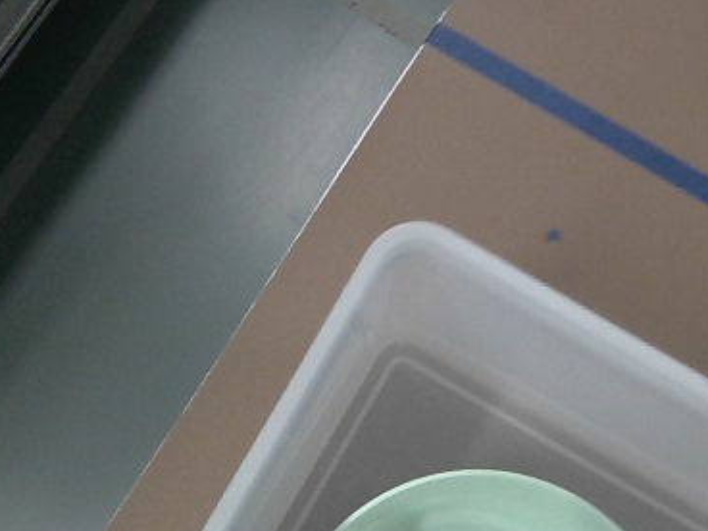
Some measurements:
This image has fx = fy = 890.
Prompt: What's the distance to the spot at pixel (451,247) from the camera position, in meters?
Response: 0.259 meters.

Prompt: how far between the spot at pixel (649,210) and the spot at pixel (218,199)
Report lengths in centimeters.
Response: 89.1 centimeters.

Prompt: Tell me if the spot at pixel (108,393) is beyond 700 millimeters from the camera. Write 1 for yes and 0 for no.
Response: 1

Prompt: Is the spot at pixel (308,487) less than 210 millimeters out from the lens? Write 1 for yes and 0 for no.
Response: 0

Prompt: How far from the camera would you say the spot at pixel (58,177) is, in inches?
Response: 47.3 inches.

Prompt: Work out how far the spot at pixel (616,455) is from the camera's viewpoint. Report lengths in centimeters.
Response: 32.7 centimeters.

